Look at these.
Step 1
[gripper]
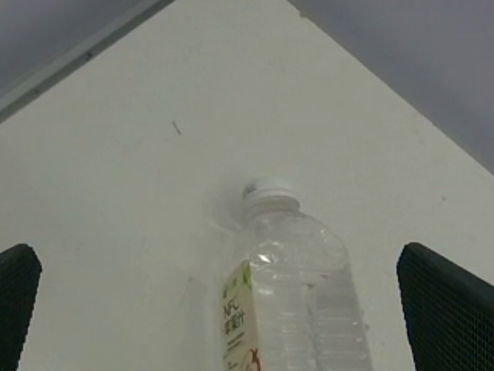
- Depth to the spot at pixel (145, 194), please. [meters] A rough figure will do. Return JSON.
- {"value_m": 0.45}
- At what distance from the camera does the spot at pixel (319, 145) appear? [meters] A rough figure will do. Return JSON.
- {"value_m": 0.54}
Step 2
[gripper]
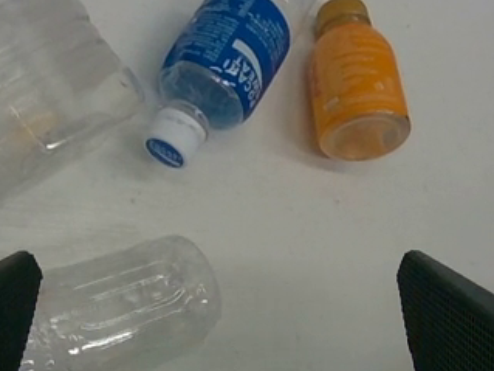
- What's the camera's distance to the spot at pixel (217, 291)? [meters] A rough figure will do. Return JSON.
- {"value_m": 0.38}
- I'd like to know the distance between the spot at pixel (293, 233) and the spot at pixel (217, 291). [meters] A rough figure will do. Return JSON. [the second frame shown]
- {"value_m": 0.07}
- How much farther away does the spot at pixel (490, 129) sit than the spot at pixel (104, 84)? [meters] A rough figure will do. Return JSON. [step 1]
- {"value_m": 0.13}
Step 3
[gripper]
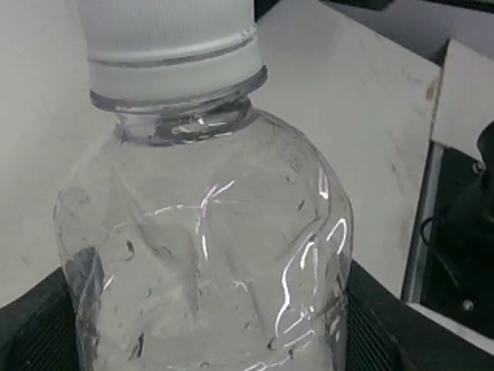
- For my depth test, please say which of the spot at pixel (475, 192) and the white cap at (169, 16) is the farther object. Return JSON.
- {"value": "spot at pixel (475, 192)"}
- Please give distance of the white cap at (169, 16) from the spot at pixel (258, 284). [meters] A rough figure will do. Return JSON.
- {"value_m": 0.05}
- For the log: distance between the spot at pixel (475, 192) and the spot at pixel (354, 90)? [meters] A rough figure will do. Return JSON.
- {"value_m": 0.18}
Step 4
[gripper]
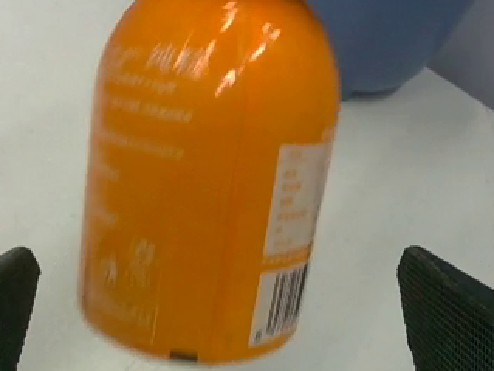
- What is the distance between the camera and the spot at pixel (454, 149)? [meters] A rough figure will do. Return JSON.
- {"value_m": 0.64}
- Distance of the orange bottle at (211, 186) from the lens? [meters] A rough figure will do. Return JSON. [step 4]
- {"value_m": 0.13}
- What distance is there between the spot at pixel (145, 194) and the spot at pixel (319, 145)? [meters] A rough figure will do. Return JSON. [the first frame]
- {"value_m": 0.17}
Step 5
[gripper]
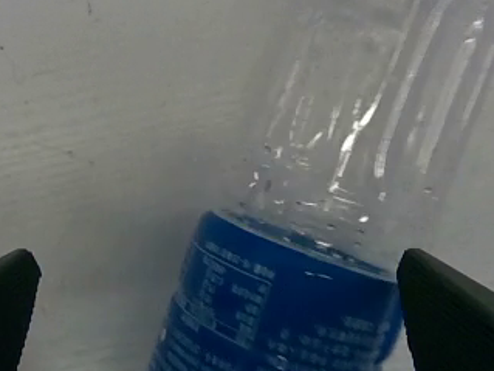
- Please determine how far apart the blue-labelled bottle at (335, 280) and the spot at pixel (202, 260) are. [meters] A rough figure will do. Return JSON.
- {"value_m": 0.03}
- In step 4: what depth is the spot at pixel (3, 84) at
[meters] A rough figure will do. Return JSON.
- {"value_m": 0.53}
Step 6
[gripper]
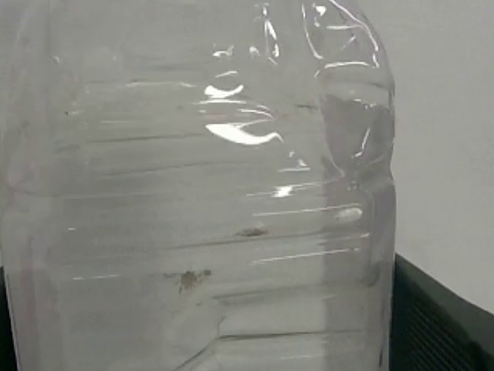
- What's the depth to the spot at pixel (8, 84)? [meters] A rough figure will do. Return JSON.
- {"value_m": 0.25}
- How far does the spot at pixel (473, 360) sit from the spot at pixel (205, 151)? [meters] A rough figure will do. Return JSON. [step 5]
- {"value_m": 0.12}
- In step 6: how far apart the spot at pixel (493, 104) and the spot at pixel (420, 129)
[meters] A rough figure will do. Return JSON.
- {"value_m": 0.06}
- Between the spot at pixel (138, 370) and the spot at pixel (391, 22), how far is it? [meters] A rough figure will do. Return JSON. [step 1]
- {"value_m": 0.42}
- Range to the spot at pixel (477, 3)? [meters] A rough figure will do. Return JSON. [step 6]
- {"value_m": 0.35}
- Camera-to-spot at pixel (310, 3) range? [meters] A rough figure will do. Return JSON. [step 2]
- {"value_m": 0.41}
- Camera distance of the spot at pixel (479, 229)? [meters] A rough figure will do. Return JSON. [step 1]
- {"value_m": 0.57}
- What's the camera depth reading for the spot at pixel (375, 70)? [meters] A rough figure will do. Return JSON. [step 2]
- {"value_m": 0.40}
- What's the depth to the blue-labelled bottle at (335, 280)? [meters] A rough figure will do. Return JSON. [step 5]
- {"value_m": 0.14}
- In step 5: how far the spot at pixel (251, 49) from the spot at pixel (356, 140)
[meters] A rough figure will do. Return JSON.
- {"value_m": 0.05}
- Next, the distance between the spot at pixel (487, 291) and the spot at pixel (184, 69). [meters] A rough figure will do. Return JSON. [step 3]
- {"value_m": 0.49}
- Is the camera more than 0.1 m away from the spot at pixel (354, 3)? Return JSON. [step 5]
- {"value": true}
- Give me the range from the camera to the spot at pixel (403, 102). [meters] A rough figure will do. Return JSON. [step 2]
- {"value_m": 0.41}
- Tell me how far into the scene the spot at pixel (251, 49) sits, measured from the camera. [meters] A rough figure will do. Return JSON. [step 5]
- {"value_m": 0.20}
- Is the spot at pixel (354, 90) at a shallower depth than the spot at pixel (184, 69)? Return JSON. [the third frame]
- {"value": false}
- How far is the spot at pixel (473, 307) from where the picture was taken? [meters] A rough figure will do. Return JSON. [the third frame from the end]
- {"value_m": 0.10}
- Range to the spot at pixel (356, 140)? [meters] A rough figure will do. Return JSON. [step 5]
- {"value_m": 0.20}
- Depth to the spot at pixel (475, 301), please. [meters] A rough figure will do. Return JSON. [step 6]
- {"value_m": 0.35}
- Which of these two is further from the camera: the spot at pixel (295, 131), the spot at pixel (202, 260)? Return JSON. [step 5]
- {"value": "spot at pixel (295, 131)"}
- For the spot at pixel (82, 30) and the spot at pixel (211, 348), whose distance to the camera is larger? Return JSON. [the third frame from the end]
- {"value": "spot at pixel (82, 30)"}
